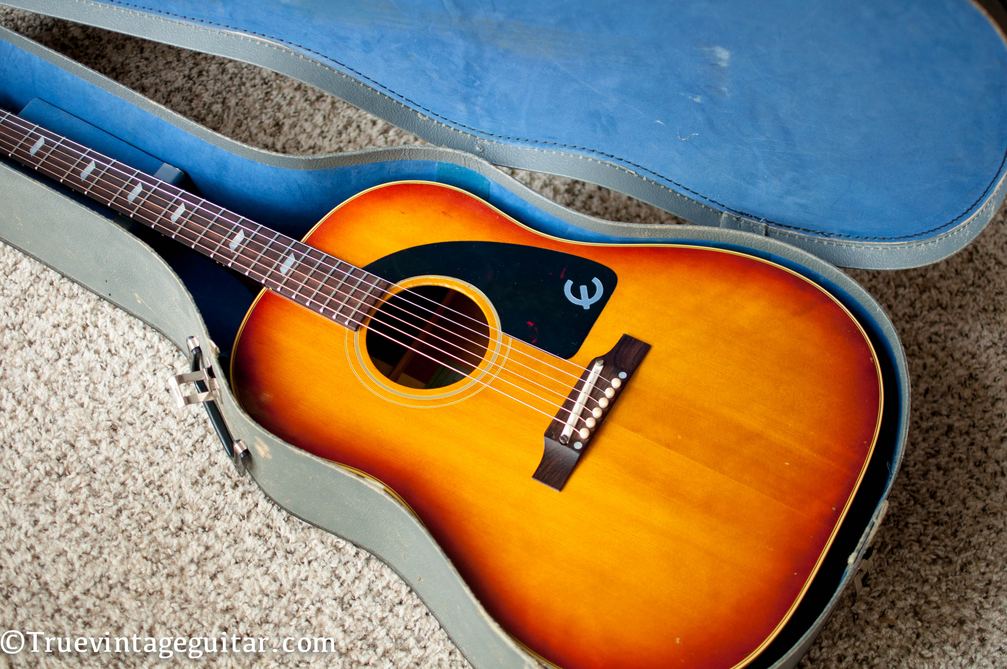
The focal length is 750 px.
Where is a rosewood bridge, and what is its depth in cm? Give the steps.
Position in the image: (576, 405)
Endpoints: (542, 482), (633, 339)
Apparent size = √((633 - 542)² + (482 - 339)²) = 169 px
Actual size ≈ 11.9 cm
Distance = focal length × actual size / apparent size = 750 × 11.9 / 169 = 52.8 cm
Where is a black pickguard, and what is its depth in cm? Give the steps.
Position in the image: (515, 286)
Endpoints: (376, 260), (599, 310)
Apparent size = √((599 - 376)² + (310 - 260)²) = 229 px
Actual size ≈ 18.0 cm
Distance = focal length × actual size / apparent size = 750 × 18.0 / 229 = 59.0 cm
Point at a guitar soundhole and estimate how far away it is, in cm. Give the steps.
Position in the image: (427, 338)
Endpoints: (366, 346), (488, 328)
Apparent size = √((488 - 366)² + (346 - 328)²) = 123 px
Actual size ≈ 10.2 cm
Distance = focal length × actual size / apparent size = 750 × 10.2 / 123 = 62.2 cm
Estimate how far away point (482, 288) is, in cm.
58.9
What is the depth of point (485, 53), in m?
0.577
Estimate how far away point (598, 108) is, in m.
0.579
